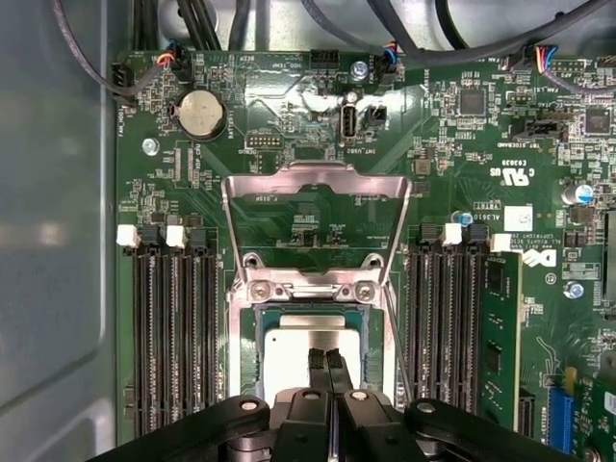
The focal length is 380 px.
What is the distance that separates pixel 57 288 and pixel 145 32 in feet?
0.432

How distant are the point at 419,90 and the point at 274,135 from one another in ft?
0.229

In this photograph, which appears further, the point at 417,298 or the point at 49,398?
the point at 417,298

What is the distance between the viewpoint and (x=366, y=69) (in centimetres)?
17.4

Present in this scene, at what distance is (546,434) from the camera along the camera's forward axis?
179 mm

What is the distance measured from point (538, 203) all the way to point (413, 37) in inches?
3.97

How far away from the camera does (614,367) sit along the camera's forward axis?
0.150m

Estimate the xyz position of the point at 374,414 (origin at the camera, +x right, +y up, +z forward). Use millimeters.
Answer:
(19, -48, 103)

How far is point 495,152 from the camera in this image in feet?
0.577

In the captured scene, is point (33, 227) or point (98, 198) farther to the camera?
point (98, 198)

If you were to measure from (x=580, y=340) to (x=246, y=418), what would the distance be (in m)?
0.165

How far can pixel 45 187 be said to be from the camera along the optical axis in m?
0.133

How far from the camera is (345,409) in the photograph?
0.108 meters

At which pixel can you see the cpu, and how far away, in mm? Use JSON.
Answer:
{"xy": [284, 366], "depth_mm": 170}

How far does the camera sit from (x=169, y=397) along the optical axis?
0.579ft

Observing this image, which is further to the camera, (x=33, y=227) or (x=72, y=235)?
(x=72, y=235)

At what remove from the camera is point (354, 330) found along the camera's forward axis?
17.0 cm

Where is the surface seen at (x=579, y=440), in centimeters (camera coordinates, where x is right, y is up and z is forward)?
(11.9, -8.8, 16.5)
